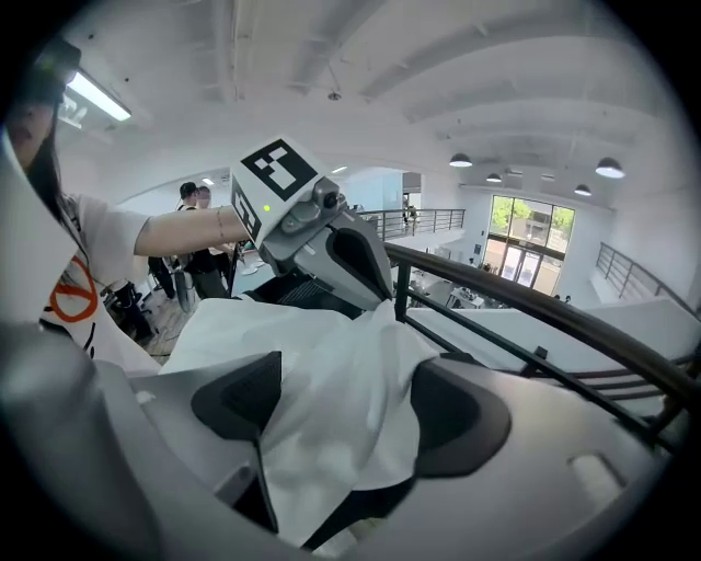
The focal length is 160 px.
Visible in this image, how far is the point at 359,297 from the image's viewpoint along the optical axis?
164 millimetres

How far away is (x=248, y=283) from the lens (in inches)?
49.90

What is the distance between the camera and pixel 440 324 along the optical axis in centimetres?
236.4

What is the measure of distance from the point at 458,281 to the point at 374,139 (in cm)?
420.2

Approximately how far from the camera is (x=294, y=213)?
5.78 inches

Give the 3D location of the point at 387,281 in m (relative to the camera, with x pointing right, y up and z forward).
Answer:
(0.043, -0.006, 0.183)

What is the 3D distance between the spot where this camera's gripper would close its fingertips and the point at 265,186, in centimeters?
14.5

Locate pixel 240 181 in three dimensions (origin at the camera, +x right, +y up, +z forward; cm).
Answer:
(-9.4, 8.2, 11.7)

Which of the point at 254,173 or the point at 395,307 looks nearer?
the point at 254,173

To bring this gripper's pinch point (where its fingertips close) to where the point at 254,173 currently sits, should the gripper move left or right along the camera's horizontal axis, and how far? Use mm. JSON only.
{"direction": "left", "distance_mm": 74}

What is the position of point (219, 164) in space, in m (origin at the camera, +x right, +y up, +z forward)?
(-2.259, 1.938, 2.112)

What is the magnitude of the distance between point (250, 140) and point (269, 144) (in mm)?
3508

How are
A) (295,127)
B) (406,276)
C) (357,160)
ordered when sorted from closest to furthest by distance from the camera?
(406,276), (295,127), (357,160)

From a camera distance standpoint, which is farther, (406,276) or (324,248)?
(406,276)

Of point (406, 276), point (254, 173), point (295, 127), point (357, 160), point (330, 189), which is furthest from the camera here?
point (357, 160)

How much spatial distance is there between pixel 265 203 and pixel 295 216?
3.1 cm

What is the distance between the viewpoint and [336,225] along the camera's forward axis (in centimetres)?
17.4

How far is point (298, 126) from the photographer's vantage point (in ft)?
8.03

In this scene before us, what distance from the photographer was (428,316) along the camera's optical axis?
2568 millimetres

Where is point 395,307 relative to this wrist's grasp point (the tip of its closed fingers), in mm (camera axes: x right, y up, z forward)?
(294, -141, 869)

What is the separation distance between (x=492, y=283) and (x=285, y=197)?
2.259 ft

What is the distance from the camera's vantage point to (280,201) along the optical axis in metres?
0.13

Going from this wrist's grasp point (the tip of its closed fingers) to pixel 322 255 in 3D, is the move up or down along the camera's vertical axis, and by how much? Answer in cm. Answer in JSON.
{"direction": "up", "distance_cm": 7.2}

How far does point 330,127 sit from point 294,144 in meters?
3.90

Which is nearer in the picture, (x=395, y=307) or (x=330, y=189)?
(x=330, y=189)

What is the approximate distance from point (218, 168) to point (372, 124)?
3.42 metres

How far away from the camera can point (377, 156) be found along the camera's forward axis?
3480 millimetres
